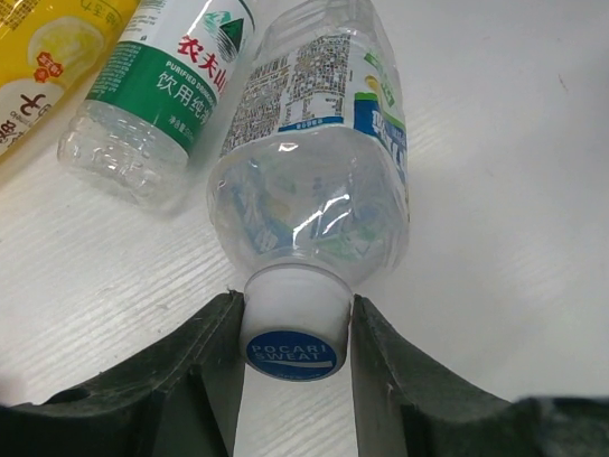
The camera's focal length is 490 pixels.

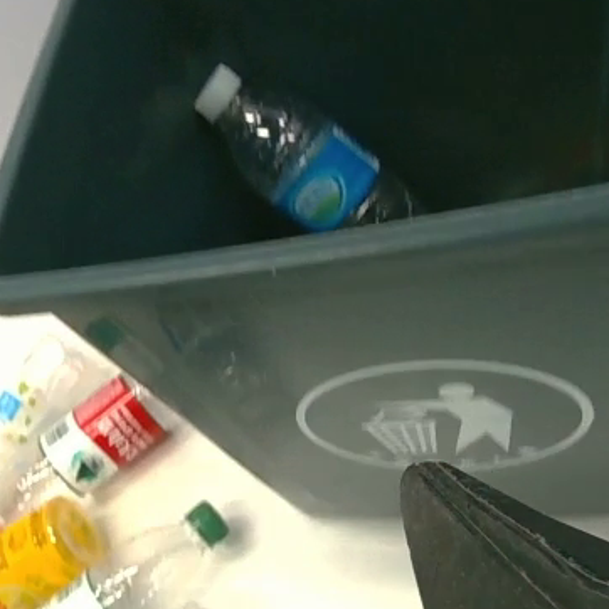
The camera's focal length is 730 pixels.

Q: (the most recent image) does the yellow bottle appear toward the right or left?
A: Left
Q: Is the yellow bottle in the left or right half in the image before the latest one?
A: Left
